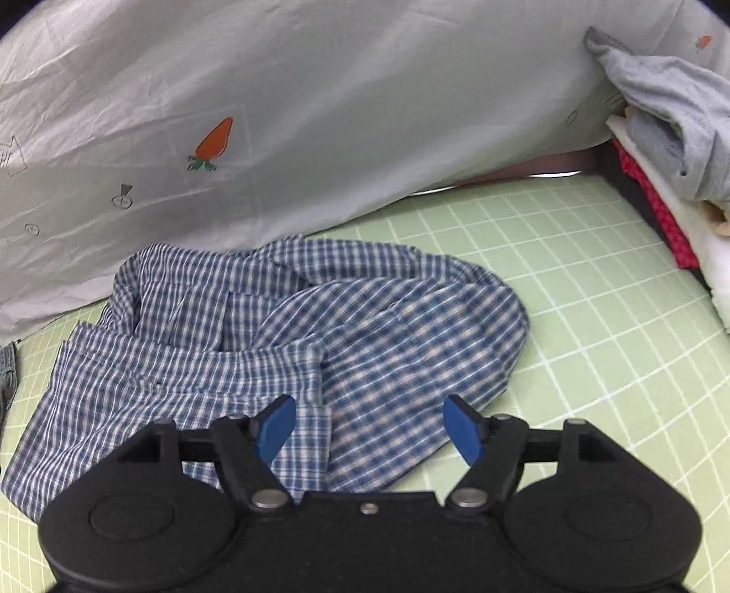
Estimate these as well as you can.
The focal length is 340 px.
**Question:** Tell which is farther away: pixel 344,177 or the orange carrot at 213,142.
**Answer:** pixel 344,177

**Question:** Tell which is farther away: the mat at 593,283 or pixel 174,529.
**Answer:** mat at 593,283

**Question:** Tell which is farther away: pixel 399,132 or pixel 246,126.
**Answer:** pixel 399,132

